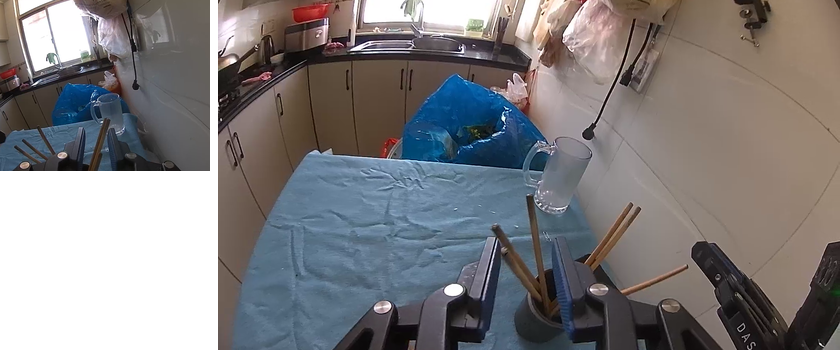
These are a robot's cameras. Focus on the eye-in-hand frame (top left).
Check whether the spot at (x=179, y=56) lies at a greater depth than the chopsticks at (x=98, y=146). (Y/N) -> Y.
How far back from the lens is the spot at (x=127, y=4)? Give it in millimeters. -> ~449 mm.
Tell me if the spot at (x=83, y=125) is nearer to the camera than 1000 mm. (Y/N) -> Y.
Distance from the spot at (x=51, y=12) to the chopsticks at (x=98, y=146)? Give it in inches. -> ~88.4 in.
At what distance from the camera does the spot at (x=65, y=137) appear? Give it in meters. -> ~0.490 m.
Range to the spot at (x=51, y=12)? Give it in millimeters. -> ~1735 mm.
